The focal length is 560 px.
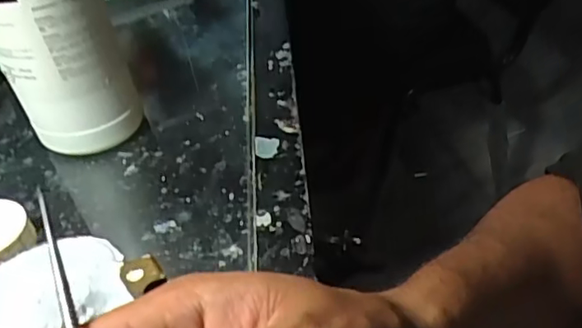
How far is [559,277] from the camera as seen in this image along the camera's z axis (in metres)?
0.277

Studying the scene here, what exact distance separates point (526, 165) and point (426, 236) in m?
0.383

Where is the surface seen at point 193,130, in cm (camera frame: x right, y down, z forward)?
(-6.5, -2.2, 39.4)

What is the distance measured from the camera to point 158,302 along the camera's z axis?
16.2cm

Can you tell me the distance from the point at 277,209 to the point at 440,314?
5.60 inches

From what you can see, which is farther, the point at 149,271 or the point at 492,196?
the point at 492,196

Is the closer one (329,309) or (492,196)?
(329,309)

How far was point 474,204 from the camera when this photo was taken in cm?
142.9

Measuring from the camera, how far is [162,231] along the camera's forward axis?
32.1 centimetres

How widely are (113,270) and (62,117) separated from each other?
139mm

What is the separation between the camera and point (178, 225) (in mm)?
323

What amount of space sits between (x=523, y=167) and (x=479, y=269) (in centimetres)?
140.6

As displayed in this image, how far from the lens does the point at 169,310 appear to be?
0.160m

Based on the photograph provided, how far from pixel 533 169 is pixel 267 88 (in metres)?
1.314

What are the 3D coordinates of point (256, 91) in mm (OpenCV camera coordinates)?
(-25, -53, 435)

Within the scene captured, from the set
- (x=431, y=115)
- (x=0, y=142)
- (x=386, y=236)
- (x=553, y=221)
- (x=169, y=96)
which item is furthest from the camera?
(x=431, y=115)

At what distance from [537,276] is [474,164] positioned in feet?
4.102

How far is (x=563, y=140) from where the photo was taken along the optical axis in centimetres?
159.6

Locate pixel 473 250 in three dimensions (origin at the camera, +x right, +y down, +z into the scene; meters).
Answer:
(0.087, 0.041, 0.255)

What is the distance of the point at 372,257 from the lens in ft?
4.534

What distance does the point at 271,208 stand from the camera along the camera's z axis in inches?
12.88

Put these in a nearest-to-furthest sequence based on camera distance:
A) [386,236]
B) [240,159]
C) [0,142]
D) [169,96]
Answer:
[240,159] → [0,142] → [169,96] → [386,236]

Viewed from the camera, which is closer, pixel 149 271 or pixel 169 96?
pixel 149 271
